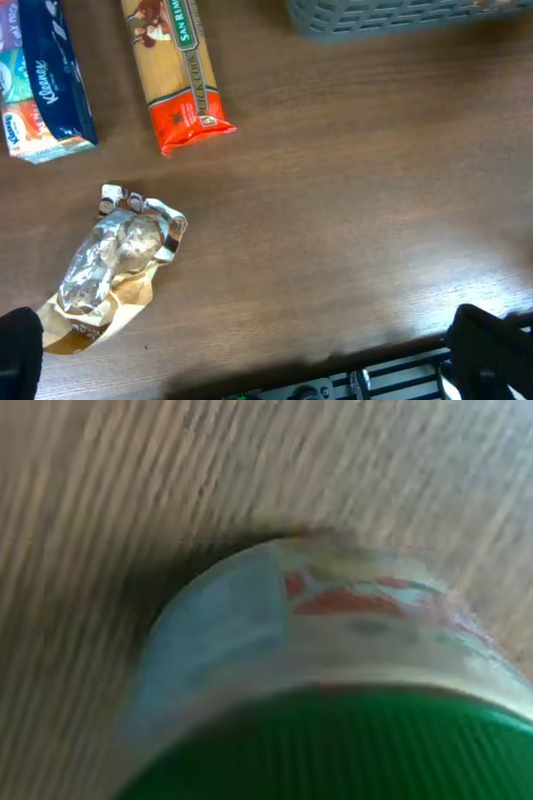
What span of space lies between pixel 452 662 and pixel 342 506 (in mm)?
55

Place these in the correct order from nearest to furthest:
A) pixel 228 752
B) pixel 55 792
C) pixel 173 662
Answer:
pixel 228 752 → pixel 173 662 → pixel 55 792

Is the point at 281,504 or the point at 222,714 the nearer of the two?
the point at 222,714

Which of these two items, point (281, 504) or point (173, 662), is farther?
point (281, 504)

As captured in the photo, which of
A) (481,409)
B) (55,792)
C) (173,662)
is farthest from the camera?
(55,792)

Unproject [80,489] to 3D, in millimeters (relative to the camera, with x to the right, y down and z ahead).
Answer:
(-31, -18, 119)

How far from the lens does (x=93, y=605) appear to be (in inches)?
4.99

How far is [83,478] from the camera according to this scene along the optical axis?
11.9 centimetres

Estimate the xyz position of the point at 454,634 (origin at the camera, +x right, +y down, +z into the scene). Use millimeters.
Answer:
(23, 4, 81)

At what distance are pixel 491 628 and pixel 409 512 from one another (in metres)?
0.029

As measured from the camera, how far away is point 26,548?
12.3 cm

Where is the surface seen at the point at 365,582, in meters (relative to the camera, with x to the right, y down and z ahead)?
(0.013, -0.002, 0.092)

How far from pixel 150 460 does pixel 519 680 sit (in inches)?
2.79

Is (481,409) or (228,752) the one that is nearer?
(228,752)

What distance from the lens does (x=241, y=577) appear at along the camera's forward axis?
0.338 ft

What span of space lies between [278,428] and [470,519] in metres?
0.038

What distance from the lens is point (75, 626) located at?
0.128m

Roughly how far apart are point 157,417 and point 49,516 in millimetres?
25

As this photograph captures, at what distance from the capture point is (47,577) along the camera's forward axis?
0.125m

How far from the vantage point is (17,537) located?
122mm

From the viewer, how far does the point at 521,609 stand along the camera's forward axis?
128 mm

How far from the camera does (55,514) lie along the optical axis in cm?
12.1
